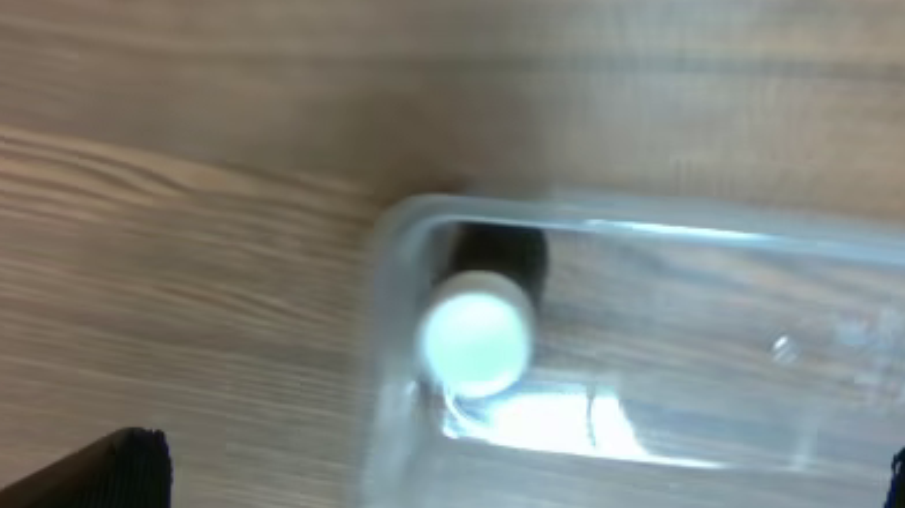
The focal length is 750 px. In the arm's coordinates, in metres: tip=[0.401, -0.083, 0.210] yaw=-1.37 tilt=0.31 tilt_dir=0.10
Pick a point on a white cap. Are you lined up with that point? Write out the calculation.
White cap: pixel (479, 317)
Where the gripper would land: (508, 277)
Gap right in the picture ≈ -0.008 m
Gap up in the picture ≈ -0.010 m
Picture right, in the arm's axes = (cos(yaw), sin(yaw)) = (cos(-1.37), sin(-1.37)) = (0.199, -0.980)
Picture up, in the arm's axes = (-sin(yaw), cos(yaw)) = (0.980, 0.199)
Move = gap right × picture right + gap up × picture up = -0.008 × (0.199, -0.980) + (-0.010) × (0.980, 0.199) = (-0.011, 0.006) m
New position = tip + move = (0.401, -0.083) + (-0.011, 0.006) = (0.390, -0.077) m
Distance to move = √((-0.011)² + 0.006²) = 0.013 m
Lined up (within 0.02 m)? 0.013 < 0.02, so yes
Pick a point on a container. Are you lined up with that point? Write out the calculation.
Container: pixel (776, 345)
Where the gripper would land: (508, 277)
Gap right in the picture ≈ 0.115 m
Gap up in the picture ≈ -0.055 m
Picture right, in the arm's axes = (cos(yaw), sin(yaw)) = (cos(-1.37), sin(-1.37)) = (0.199, -0.980)
Picture up, in the arm's axes = (-sin(yaw), cos(yaw)) = (0.980, 0.199)
Move = gap right × picture right + gap up × picture up = 0.115 × (0.199, -0.980) + (-0.055) × (0.980, 0.199) = (-0.031, -0.124) m
New position = tip + move = (0.401, -0.083) + (-0.031, -0.124) = (0.370, -0.207) m
Distance to move = √((-0.031)² + (-0.124)²) = 0.128 m
Lined up (within 0.02 m)? 0.128 ≥ 0.02, so no
